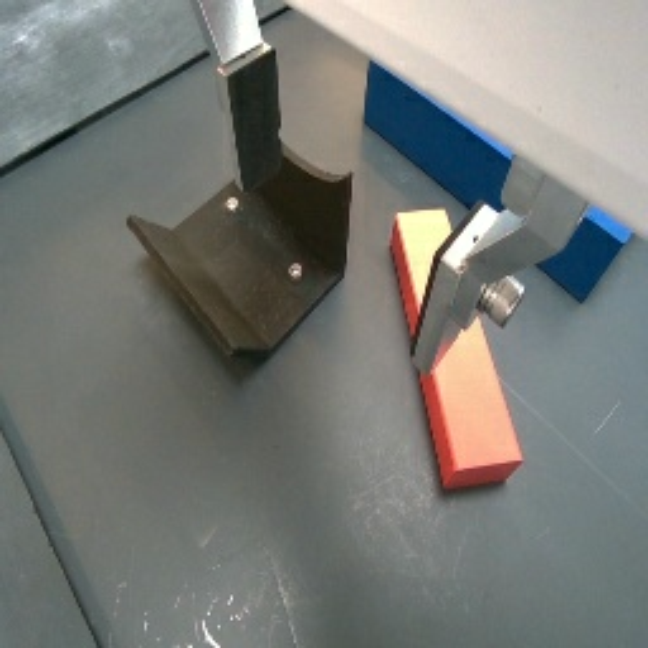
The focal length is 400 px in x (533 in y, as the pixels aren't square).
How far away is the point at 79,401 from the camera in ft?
0.850

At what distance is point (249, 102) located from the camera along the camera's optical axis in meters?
0.139

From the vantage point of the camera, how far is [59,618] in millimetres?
193

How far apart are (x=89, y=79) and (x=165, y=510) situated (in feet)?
1.067

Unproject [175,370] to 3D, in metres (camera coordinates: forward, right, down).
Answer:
(0.269, -0.096, 0.024)

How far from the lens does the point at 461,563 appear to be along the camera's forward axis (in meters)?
0.218

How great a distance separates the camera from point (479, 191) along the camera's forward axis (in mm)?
321

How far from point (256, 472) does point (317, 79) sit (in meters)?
0.321

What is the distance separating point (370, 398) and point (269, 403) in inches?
2.62

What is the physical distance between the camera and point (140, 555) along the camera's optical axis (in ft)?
0.719

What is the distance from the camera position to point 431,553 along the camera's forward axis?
22.1 centimetres

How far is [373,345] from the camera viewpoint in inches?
10.98

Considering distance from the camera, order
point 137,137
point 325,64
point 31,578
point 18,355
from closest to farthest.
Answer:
point 31,578
point 18,355
point 137,137
point 325,64

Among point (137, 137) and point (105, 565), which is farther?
point (137, 137)

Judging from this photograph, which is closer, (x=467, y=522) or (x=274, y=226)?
(x=467, y=522)

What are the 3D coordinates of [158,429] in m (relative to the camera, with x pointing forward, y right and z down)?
(0.251, -0.101, 0.050)

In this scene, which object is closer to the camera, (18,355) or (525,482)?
(525,482)

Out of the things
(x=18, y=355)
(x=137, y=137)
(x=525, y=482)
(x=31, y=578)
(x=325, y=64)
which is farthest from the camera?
(x=325, y=64)

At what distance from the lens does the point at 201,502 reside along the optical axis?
0.232 meters

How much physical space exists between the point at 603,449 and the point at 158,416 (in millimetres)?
284

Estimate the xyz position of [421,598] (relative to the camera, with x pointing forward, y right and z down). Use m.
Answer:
(0.211, 0.056, 0.111)

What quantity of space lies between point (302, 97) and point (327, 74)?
0.136 feet

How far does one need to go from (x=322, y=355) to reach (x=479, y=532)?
126 mm
